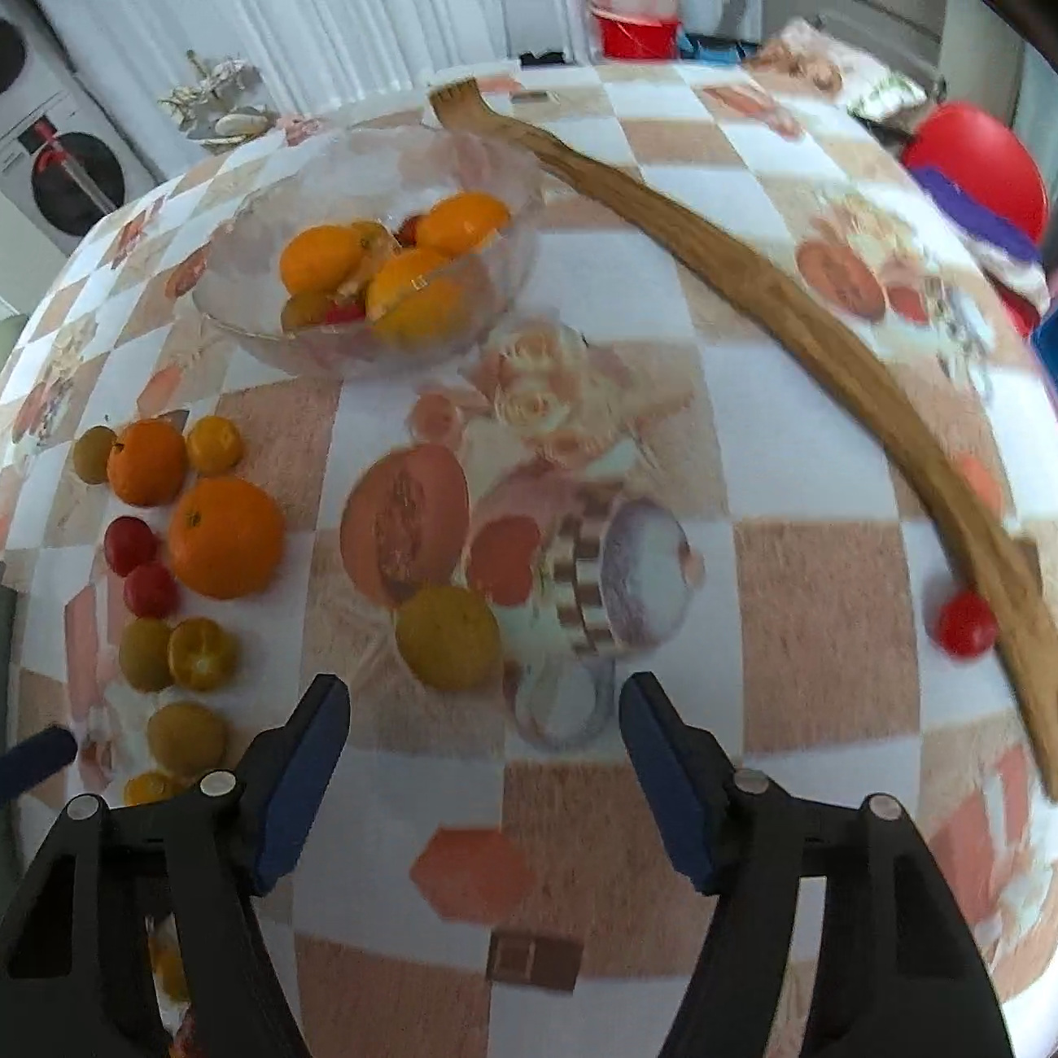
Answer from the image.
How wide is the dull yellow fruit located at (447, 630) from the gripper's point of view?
25 mm.
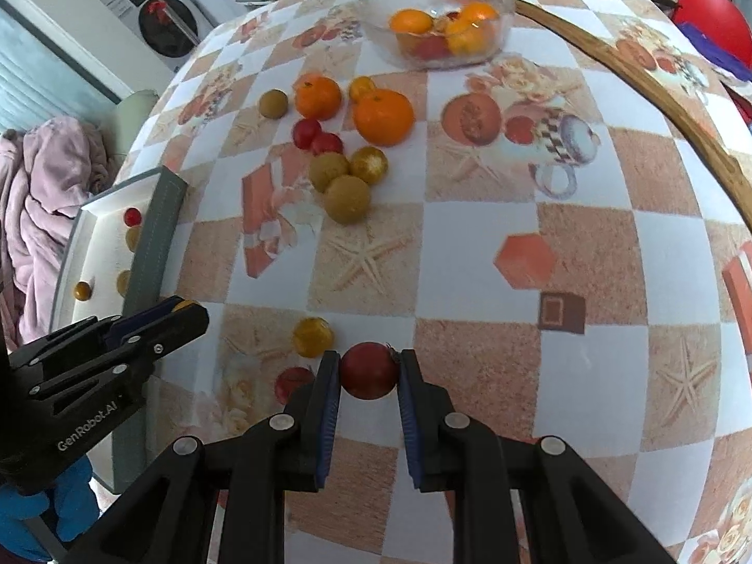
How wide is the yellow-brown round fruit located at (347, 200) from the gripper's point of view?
26 mm.
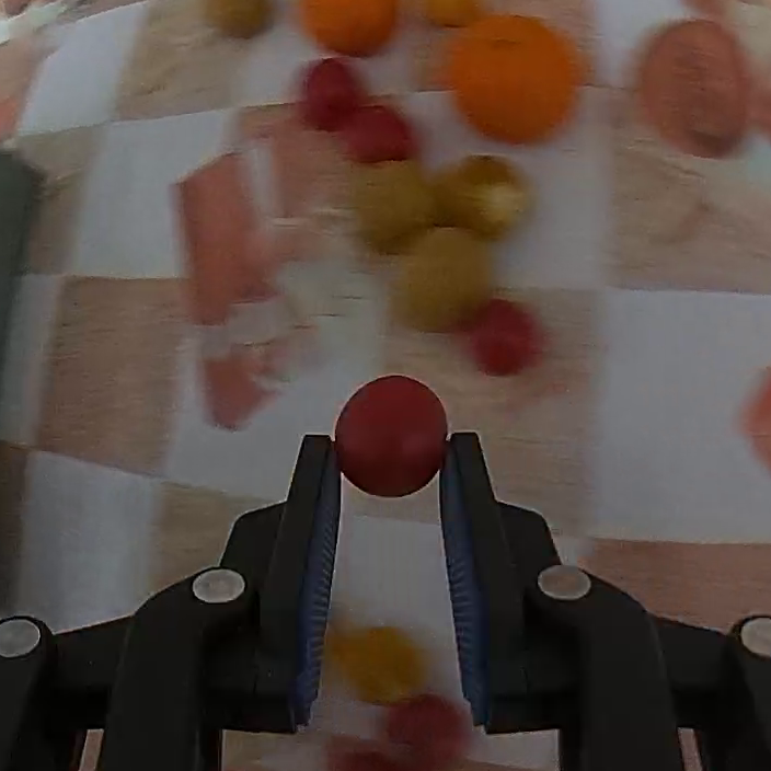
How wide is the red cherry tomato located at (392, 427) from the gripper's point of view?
20 mm.
